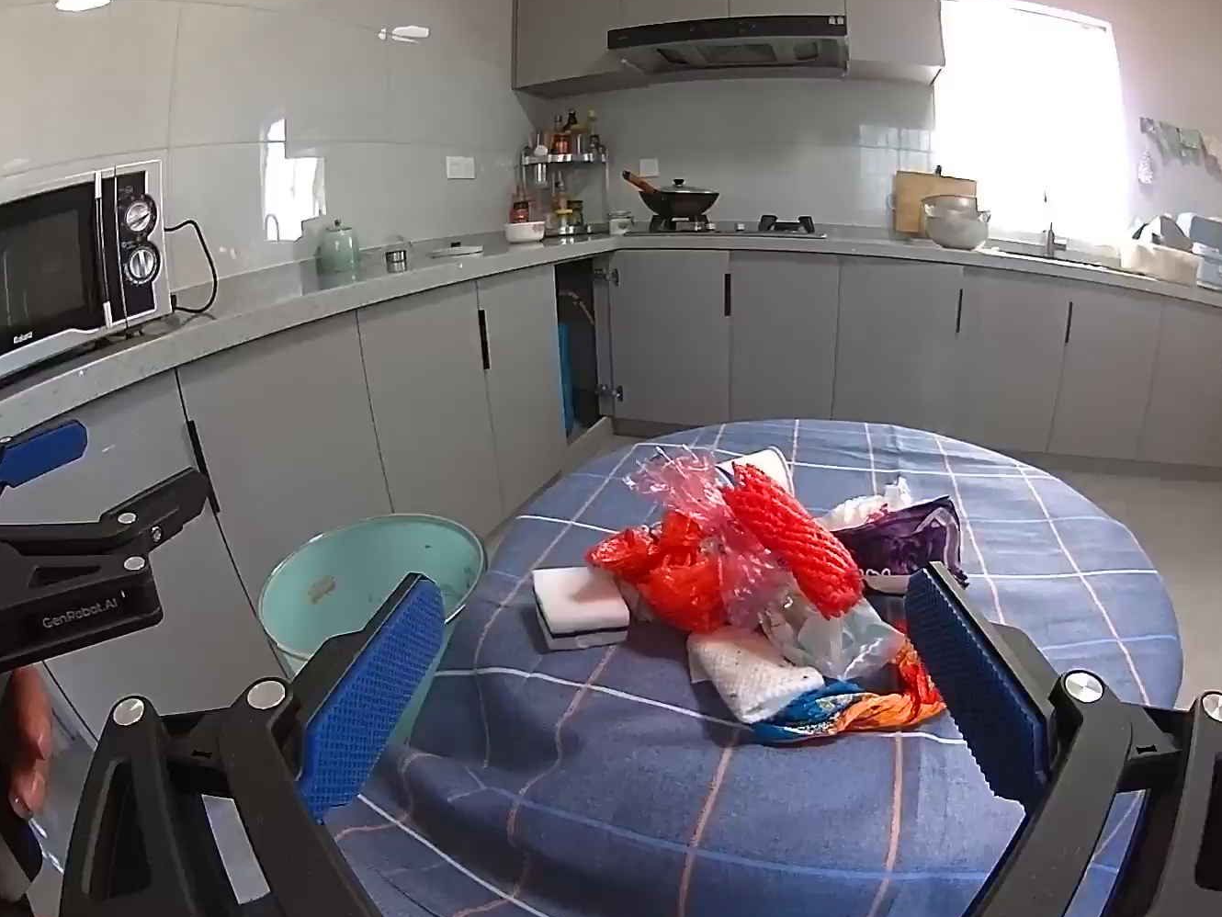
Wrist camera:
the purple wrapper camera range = 296 mm
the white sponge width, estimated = 58 mm
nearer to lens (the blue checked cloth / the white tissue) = the blue checked cloth
